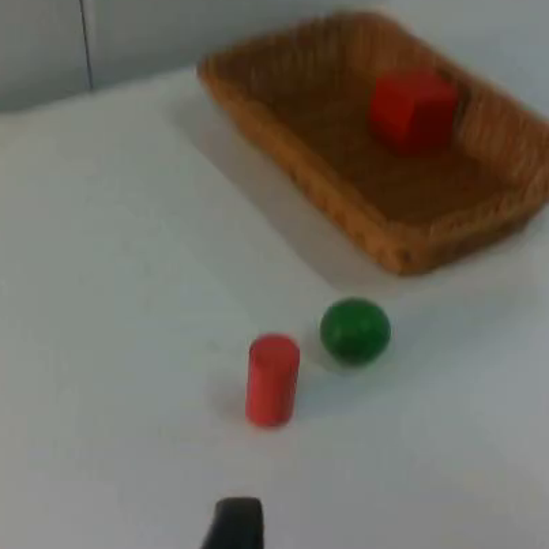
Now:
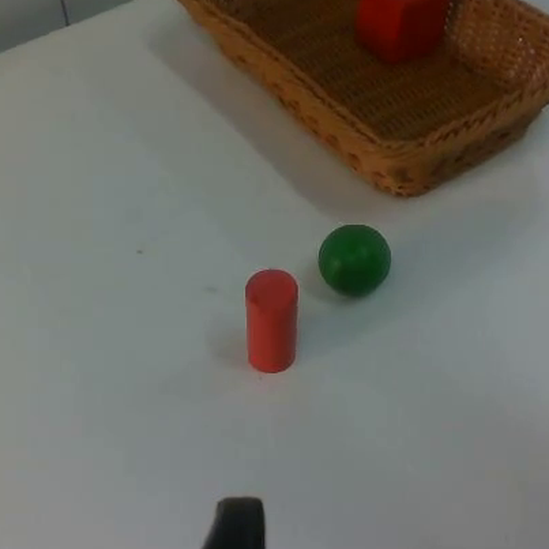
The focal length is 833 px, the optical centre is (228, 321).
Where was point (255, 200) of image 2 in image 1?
[262, 268]
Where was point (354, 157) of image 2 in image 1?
[361, 236]
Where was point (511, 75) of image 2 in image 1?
[514, 175]
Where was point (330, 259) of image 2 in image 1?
[332, 328]
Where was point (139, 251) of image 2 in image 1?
[147, 306]
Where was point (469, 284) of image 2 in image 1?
[465, 364]
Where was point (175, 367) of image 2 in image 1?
[173, 419]
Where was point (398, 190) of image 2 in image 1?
[401, 268]
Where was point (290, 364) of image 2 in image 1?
[288, 420]
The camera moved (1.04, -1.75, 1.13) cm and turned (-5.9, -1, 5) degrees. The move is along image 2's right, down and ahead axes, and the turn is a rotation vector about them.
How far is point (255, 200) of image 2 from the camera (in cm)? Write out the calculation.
In image 1: (262, 268)
Lens distortion: small
Corrected for the turn = (262, 268) rotated by (5.9, 1, -5) degrees = (268, 178)
Parallax in y = 178 - 200 = -22 px
Pixels from centre = 178 - 321 = -143 px
Depth = (focal length × move down - pixels from centre × move ahead) / parallax = (833 × (-1.75) - (-143) × 1.13) / (-22) = (-1457.75 - (-161.59)) / (-22) = -1296.16 / (-22) = 58.9 cm
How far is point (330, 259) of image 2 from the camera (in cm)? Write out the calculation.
In image 1: (332, 328)
Lens distortion: small
Corrected for the turn = (332, 328) rotated by (5.9, 1, -5) degrees = (344, 232)
Parallax in y = 232 - 259 = -27 px
Pixels from centre = 232 - 321 = -89 px
Depth = (focal length × move down - pixels from centre × move ahead) / parallax = (833 × (-1.75) - (-89) × 1.13) / (-27) = (-1457.75 - (-100.57)) / (-27) = -1357.18 / (-27) = 50.3 cm
